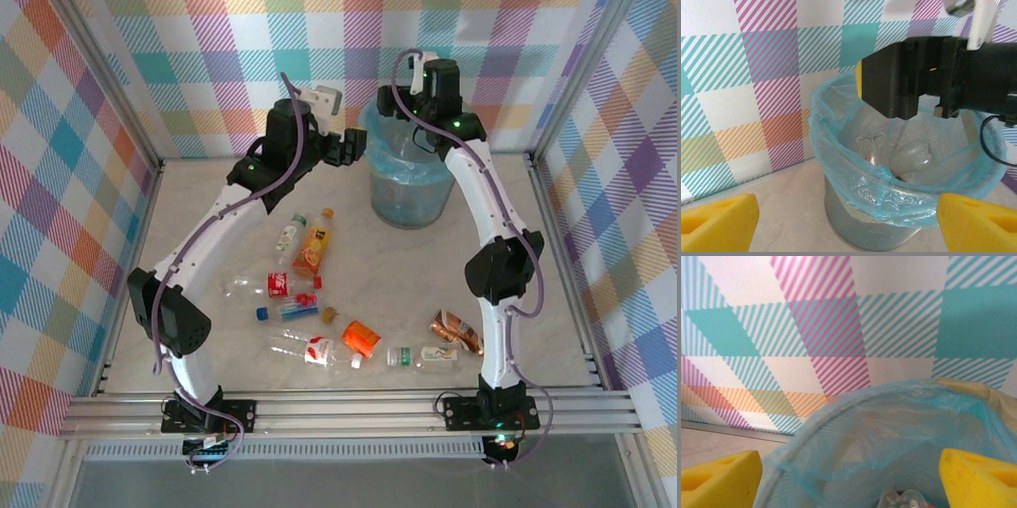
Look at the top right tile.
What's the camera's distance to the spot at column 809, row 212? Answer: Approximately 46.0 centimeters.
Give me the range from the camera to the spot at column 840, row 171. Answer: Approximately 22.7 centimeters.
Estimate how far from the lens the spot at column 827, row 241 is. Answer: Approximately 42.2 centimeters.
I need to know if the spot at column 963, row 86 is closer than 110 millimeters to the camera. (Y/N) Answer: N.
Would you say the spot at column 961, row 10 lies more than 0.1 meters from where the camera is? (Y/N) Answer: Y.
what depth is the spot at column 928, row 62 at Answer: Approximately 15.3 centimeters.
